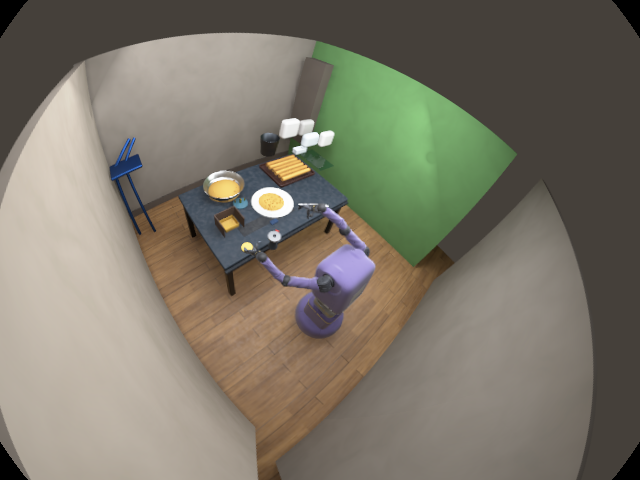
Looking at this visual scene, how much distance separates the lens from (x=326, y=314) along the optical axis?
2175 mm

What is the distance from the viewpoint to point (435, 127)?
7.595 feet

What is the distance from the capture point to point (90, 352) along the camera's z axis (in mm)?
289

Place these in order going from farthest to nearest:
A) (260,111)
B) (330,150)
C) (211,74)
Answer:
(330,150) → (260,111) → (211,74)

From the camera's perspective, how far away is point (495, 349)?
0.861 m

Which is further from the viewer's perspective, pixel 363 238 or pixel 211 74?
pixel 363 238

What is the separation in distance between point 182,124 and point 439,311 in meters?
3.867

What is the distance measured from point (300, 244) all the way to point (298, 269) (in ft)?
1.350

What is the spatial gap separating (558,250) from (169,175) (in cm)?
426.9

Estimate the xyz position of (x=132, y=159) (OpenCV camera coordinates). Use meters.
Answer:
(-2.210, -0.949, 1.928)

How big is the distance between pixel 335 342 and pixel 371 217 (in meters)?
2.127

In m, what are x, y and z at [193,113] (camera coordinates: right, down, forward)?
(-1.675, -1.675, 2.373)

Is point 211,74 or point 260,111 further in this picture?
point 260,111

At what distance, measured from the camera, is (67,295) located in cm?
30.1

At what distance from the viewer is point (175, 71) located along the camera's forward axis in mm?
1743

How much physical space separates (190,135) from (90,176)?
200.5cm

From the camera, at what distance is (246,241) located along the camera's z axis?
2.147 metres

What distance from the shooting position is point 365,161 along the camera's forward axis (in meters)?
3.307

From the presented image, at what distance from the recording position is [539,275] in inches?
35.67

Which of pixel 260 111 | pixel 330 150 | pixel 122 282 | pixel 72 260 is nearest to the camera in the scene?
pixel 72 260

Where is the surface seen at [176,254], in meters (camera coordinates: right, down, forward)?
(-1.889, 0.191, 2.589)

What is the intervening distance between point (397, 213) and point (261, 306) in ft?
7.741

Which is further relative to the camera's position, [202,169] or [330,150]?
[330,150]
